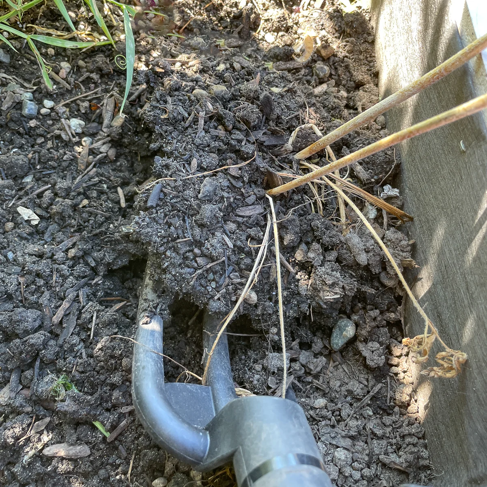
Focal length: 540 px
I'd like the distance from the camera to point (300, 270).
Looks like 46.3 cm.
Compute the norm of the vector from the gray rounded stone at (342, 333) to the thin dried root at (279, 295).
Somewhere around 7.3 cm.
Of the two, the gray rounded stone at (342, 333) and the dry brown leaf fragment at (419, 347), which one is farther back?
The gray rounded stone is the more distant one.
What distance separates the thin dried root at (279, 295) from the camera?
Estimated at 43.0 cm.
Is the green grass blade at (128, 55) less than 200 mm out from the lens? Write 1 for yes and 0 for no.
0
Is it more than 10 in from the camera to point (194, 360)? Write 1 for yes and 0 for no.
1
